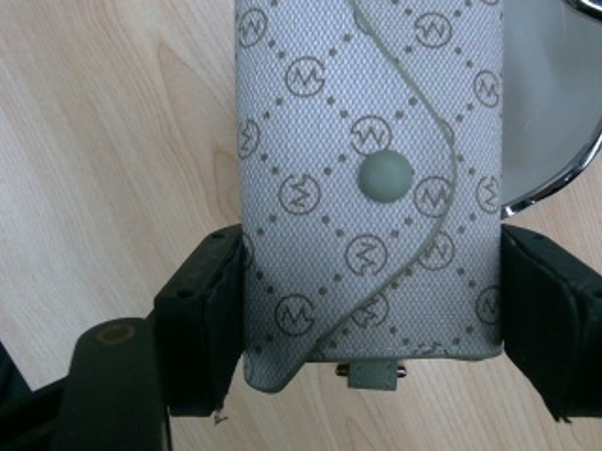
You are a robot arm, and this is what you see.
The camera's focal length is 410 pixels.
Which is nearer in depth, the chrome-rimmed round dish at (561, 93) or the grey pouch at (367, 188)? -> grey pouch
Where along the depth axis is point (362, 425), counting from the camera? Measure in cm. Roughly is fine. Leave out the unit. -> 23
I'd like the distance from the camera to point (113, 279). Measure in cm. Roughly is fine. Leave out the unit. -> 21
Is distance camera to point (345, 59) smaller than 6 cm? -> No.
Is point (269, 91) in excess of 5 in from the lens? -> No.
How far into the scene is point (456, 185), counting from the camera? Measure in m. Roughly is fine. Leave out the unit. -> 0.08
